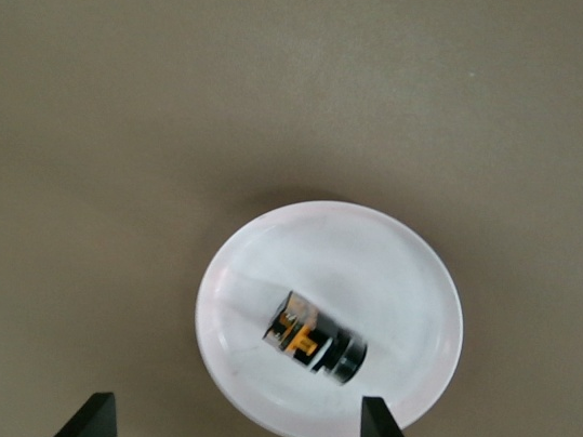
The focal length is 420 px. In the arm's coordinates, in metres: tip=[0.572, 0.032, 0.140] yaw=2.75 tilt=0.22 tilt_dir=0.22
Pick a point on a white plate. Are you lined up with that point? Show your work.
White plate: pixel (347, 256)
Spot straight below the gripper: (287, 291)
Offset right in the picture ≈ 0.041 m
Offset up in the picture ≈ 0.027 m
Picture right, in the arm's axes = (cos(yaw), sin(yaw)) = (cos(2.75), sin(2.75)) = (-0.924, 0.382)
Picture up, in the arm's axes = (-sin(yaw), cos(yaw)) = (-0.382, -0.924)
Move = offset right × picture right + offset up × picture up = 0.041 × (-0.924, 0.382) + 0.027 × (-0.382, -0.924) = (-0.048, -0.009) m
Target = tip + move = (0.572, 0.032) + (-0.048, -0.009) = (0.524, 0.023) m
Length of the move = √((-0.048)² + (-0.009)²) = 0.049 m
Lined up (within 0.02 m)? 0.049 ≥ 0.02, so no
